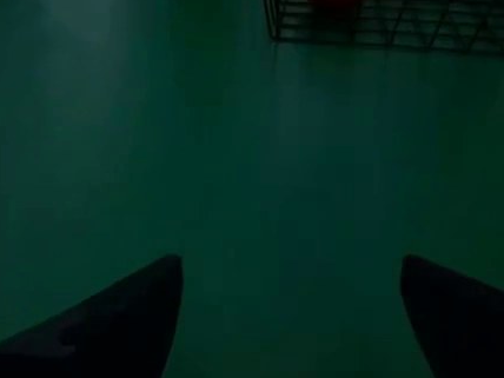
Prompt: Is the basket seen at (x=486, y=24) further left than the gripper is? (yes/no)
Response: No

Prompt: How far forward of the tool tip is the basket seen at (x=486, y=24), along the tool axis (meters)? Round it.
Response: It's 0.27 m.

